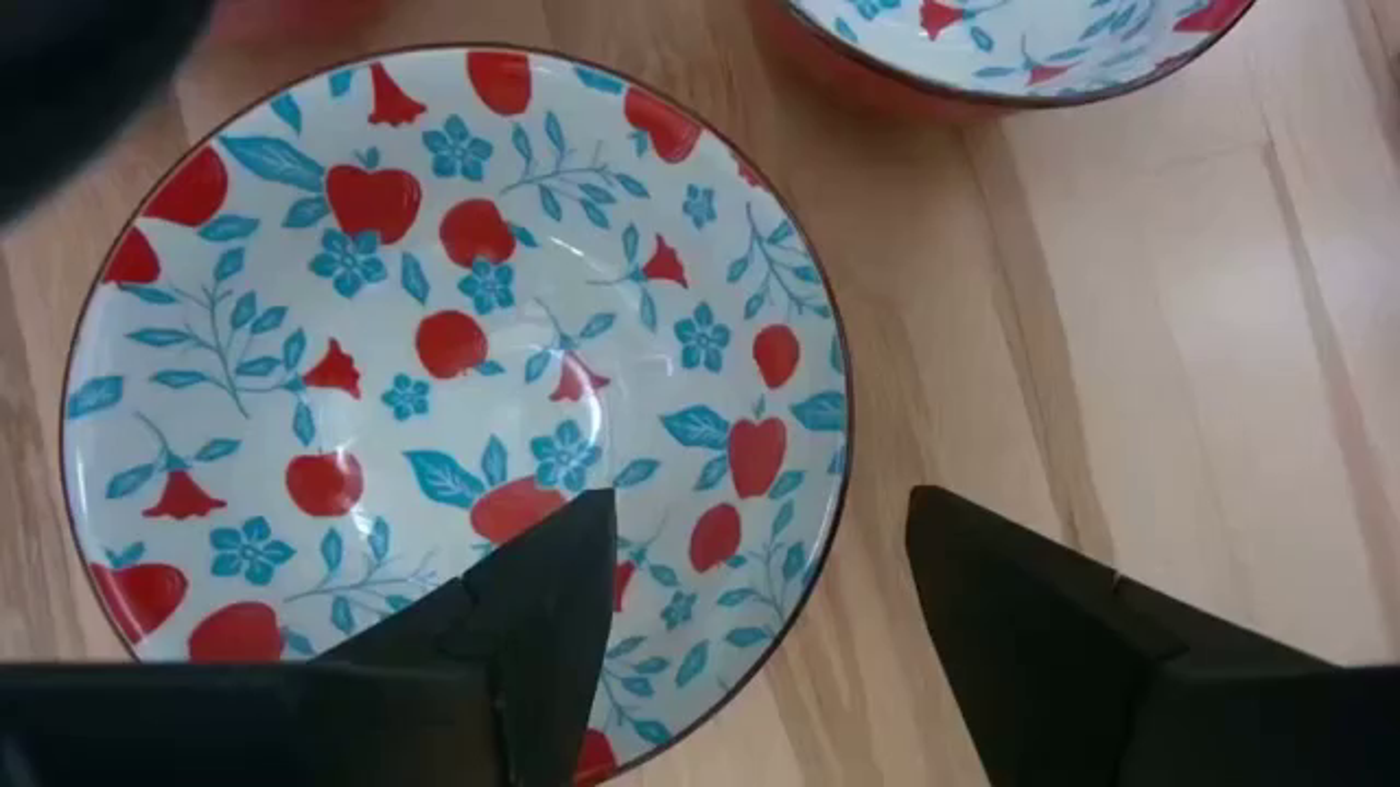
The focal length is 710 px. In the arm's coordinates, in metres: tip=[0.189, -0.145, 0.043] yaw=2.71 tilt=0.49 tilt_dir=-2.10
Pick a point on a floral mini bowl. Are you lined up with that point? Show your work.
Floral mini bowl: pixel (460, 302)
Where the gripper would land: (759, 521)
Error right in the picture ≈ -0.059 m
Error up in the picture ≈ 0.044 m
Picture right, in the arm's axes = (cos(yaw), sin(yaw)) = (cos(2.71), sin(2.71)) = (-0.908, 0.418)
Picture up, in the arm's axes = (-sin(yaw), cos(yaw)) = (-0.418, -0.908)
Move = error right × picture right + error up × picture up = -0.059 × (-0.908, 0.418) + 0.044 × (-0.418, -0.908) = (0.035, -0.065) m
Goal = tip + move = (0.189, -0.145) + (0.035, -0.065) = (0.224, -0.210) m
Distance to move = √(0.035² + (-0.065)²) = 0.074 m
Lined up (within 0.02 m)? 0.074 ≥ 0.02, so no
